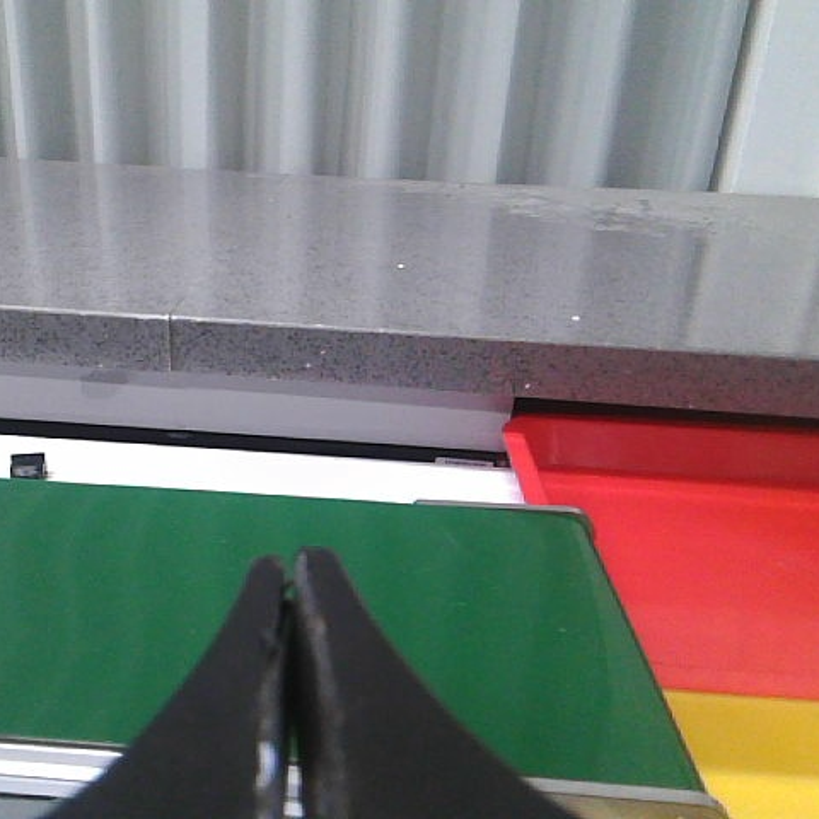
The forward distance from the fingertips along the gripper's pointing direction to the red tray at x=703, y=546 is 32.8 centimeters.
In this image, the red tray at x=703, y=546 sits on the gripper's right.
